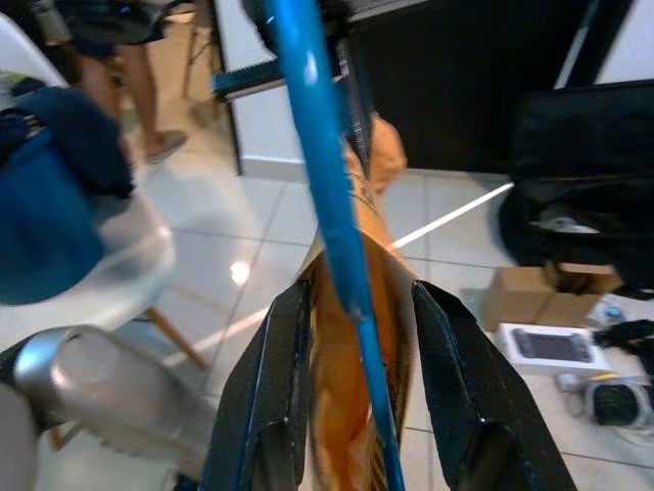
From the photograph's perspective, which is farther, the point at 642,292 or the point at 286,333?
the point at 642,292

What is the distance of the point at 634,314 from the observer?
42.74 inches

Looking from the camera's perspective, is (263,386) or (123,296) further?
(123,296)

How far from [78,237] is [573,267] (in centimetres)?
105.8

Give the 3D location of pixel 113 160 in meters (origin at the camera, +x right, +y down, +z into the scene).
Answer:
(-0.413, -0.156, 0.796)

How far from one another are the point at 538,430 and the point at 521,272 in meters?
1.031

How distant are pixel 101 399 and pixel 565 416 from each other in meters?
0.964

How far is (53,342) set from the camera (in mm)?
348

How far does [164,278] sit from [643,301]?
1225 millimetres

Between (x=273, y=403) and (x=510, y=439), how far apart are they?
0.039m

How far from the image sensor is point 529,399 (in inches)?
2.88

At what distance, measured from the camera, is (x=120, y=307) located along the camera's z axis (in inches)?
31.76

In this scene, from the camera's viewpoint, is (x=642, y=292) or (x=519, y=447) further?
(x=642, y=292)

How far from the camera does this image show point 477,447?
0.227ft

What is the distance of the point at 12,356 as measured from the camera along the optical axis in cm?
35.2

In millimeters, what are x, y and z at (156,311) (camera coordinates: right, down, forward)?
(-388, 161, 939)

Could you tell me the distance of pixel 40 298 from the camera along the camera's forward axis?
0.815m

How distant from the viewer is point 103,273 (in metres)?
0.839

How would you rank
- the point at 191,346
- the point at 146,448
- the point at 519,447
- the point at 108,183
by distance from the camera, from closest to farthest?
the point at 519,447
the point at 146,448
the point at 108,183
the point at 191,346

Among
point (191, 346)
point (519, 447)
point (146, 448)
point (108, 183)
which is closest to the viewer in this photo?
point (519, 447)

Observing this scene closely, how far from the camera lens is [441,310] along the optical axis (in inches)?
3.54

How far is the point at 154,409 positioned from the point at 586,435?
92.3cm

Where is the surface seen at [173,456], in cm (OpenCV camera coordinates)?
(-16.8, 23.5, 44.8)
